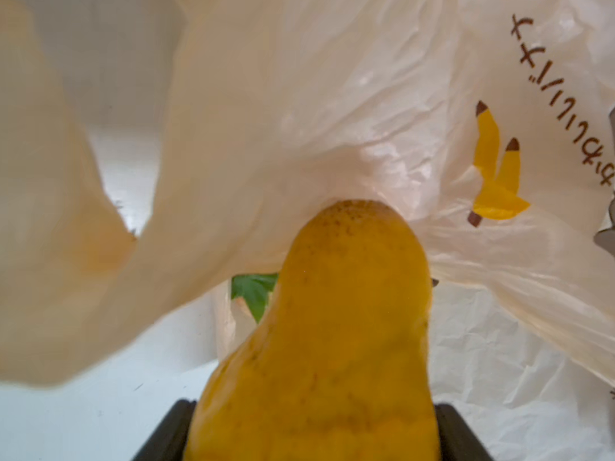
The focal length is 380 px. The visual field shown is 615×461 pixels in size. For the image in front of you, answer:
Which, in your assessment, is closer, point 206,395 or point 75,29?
point 206,395

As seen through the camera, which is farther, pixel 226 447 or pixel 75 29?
pixel 75 29

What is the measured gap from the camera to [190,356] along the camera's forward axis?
0.684ft

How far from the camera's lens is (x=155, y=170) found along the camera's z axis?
14.1cm

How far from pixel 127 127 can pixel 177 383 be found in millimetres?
138

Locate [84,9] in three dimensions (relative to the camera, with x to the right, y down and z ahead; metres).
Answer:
(-0.061, -0.056, 0.102)

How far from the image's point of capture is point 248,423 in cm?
7.2

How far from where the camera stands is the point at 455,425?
85 mm

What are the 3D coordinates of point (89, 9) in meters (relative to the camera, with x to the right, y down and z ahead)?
(-0.059, -0.057, 0.103)

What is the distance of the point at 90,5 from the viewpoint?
102 millimetres

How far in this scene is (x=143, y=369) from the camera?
0.619 feet

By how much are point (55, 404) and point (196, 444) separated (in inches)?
4.89

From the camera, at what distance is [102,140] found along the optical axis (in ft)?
0.404

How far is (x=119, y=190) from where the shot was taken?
136mm

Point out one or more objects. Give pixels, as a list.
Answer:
- yellow toy banana (322,370)

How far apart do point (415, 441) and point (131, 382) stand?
156mm
